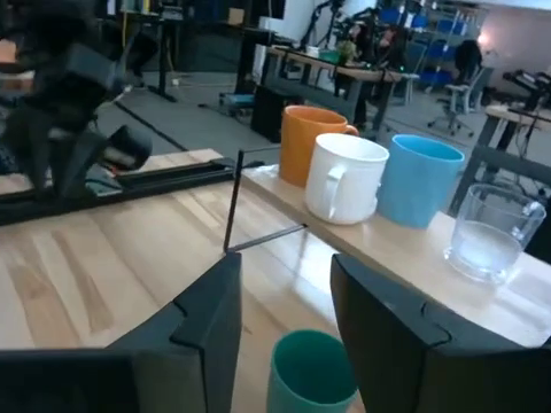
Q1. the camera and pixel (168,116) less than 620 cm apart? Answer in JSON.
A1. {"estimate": true}

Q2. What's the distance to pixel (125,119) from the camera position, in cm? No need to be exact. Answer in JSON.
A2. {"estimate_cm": 348}

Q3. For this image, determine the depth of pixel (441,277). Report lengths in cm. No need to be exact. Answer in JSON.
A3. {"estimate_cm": 40}

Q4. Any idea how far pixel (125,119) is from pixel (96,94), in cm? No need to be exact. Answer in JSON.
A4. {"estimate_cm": 343}

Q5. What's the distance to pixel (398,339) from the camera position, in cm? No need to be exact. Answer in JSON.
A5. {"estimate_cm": 7}

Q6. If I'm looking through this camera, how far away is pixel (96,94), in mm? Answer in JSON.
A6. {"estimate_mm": 364}

